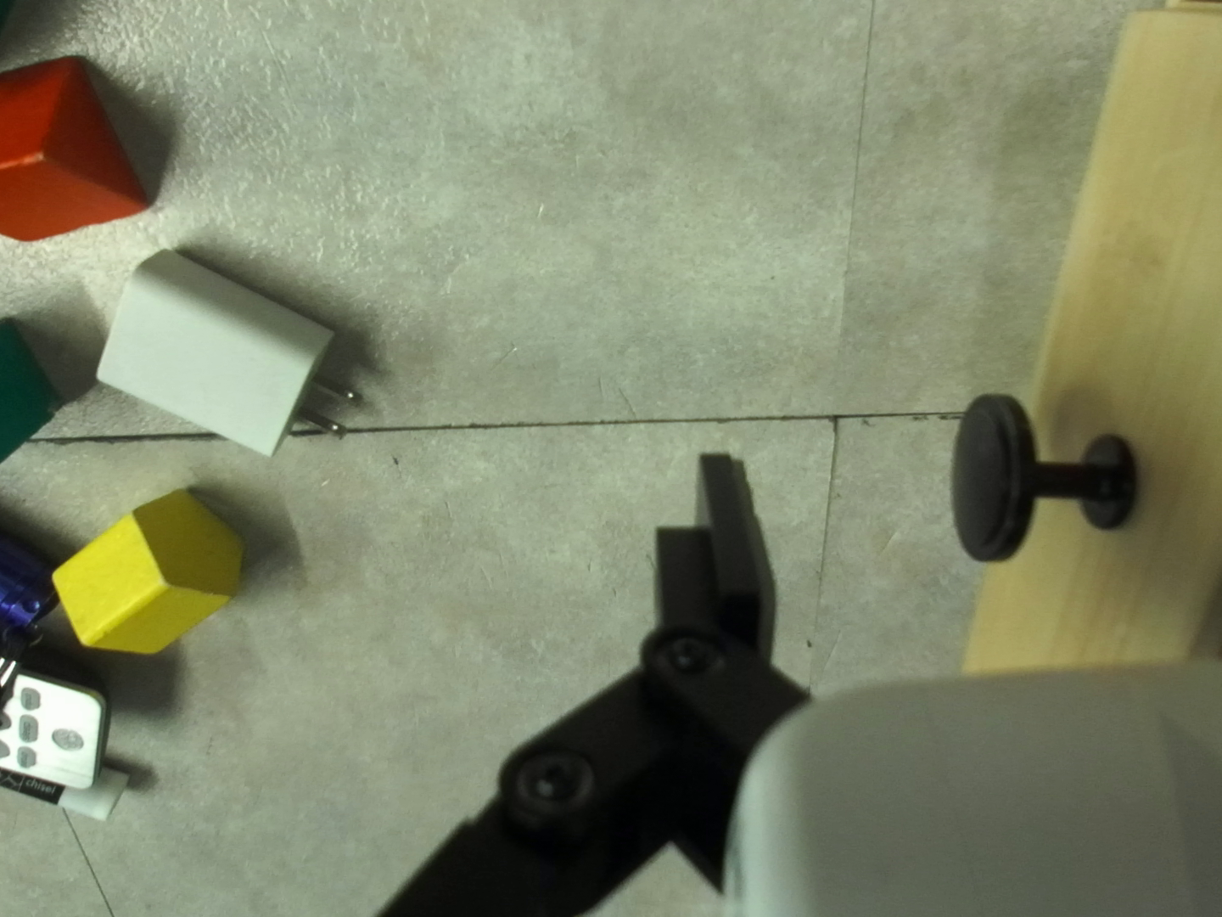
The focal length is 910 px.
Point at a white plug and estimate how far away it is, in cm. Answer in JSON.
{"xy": [212, 351], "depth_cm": 25.4}
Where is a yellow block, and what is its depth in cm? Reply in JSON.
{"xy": [150, 577], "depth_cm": 27.4}
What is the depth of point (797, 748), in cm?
7.7
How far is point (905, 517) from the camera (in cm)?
31.2
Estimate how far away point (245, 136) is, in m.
0.250
